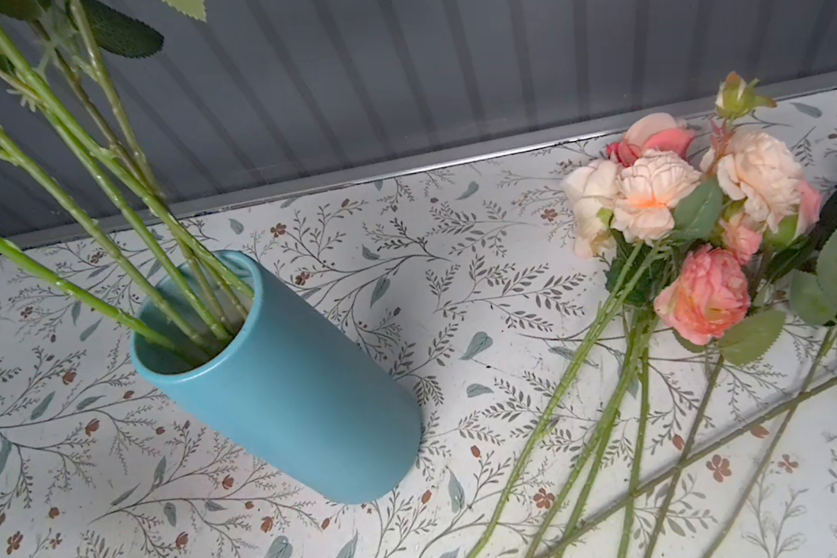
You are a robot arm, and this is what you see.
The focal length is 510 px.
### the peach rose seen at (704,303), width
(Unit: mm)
56 mm

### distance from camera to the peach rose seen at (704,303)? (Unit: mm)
371 mm

